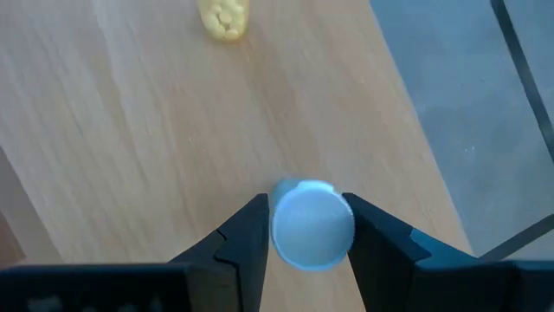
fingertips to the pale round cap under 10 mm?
No.
